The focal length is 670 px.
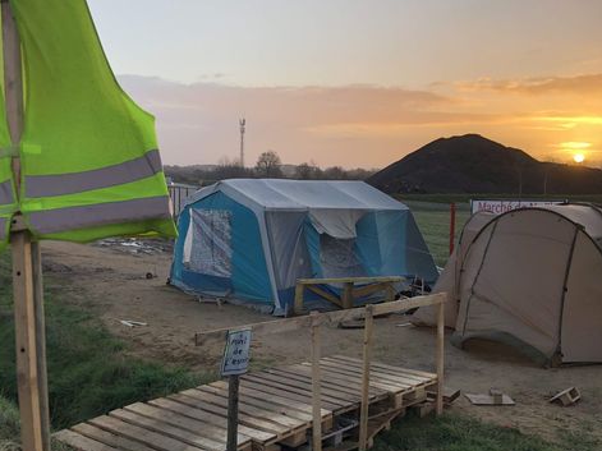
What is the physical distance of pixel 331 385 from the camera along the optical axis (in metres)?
6.99

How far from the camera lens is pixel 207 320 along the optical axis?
11896 mm

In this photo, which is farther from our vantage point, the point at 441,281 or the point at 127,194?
the point at 441,281

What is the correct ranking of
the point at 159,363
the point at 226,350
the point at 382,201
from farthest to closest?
the point at 382,201 > the point at 159,363 > the point at 226,350

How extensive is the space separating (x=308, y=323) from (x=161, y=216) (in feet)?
9.64

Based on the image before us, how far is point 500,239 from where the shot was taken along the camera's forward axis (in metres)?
10.7

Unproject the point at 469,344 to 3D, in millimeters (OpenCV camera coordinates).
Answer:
(2587, 1826, 10317)

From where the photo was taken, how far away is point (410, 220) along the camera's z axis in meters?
14.6

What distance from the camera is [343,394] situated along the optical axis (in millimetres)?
6679

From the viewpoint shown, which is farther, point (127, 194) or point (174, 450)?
point (174, 450)

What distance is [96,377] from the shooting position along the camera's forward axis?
901cm

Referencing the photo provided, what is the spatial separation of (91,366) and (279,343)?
281 cm

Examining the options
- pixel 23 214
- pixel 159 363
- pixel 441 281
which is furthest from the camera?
pixel 441 281

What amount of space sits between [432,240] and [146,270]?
14.1 meters

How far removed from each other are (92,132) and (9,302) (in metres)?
11.5

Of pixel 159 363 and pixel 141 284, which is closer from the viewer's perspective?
pixel 159 363

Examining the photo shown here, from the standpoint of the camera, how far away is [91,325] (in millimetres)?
11253

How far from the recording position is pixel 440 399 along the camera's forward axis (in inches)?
295

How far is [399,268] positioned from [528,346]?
192 inches

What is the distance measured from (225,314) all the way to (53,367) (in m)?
3.47

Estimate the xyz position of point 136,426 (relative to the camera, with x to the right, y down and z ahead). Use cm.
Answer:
(-137, 167, 550)

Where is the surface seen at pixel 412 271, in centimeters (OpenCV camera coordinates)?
(241, 100, 1454)

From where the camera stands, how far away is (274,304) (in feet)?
41.2
